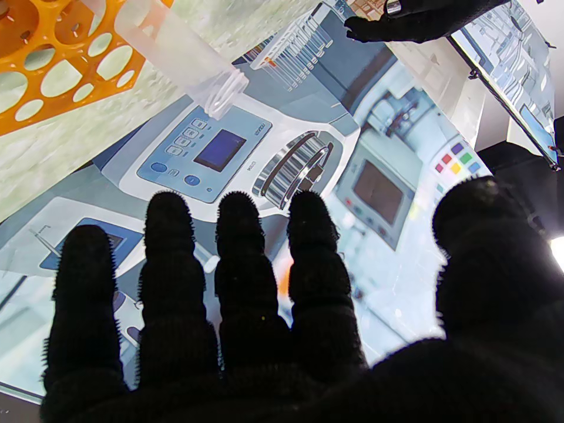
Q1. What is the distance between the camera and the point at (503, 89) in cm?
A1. 166.4 cm.

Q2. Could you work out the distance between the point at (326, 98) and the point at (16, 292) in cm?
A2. 99.4 cm.

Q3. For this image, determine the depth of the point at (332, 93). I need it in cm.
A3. 115.0 cm.

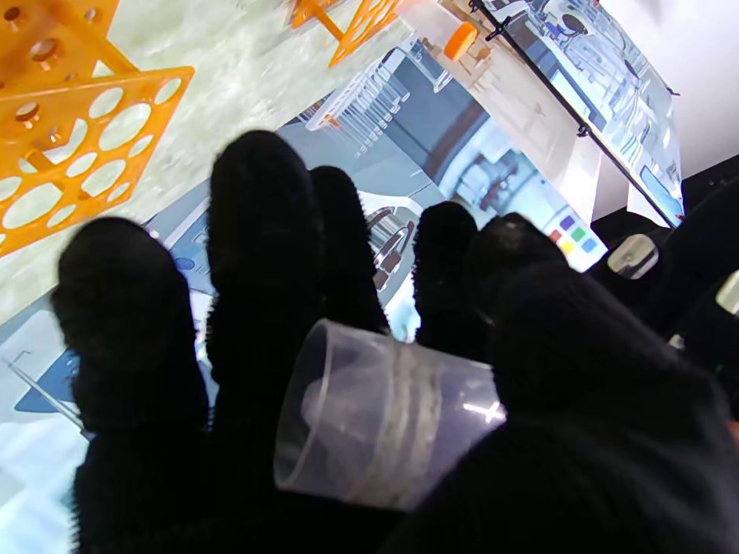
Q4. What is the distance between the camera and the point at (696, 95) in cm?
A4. 314.7 cm.

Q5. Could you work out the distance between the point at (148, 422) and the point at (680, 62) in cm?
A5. 393.1 cm.

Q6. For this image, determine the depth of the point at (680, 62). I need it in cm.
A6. 296.0 cm.

